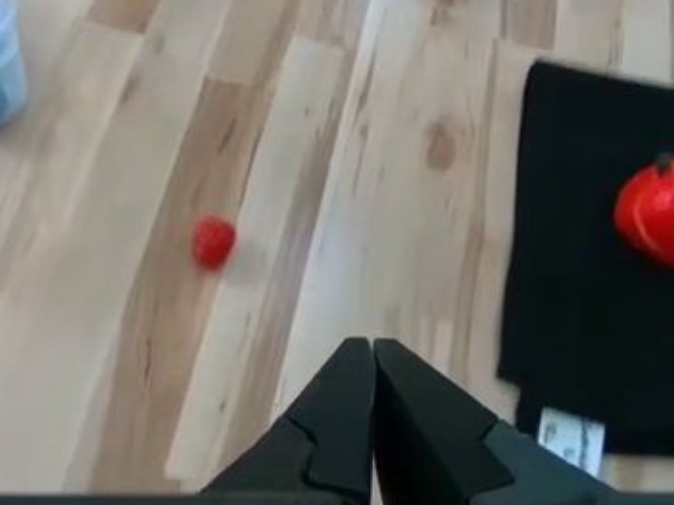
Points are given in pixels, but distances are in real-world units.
(1) What is the direct line distance between pixel (187, 292) and pixel (596, 39)? Reply in plain English.
Solution: 338mm or so.
(2) Would pixel (632, 482) be more than 600mm from the camera in this shot?
Solution: no
(3) How much is the distance from pixel (632, 482) to pixel (598, 367)? Reply in plain English.
Solution: approx 63mm
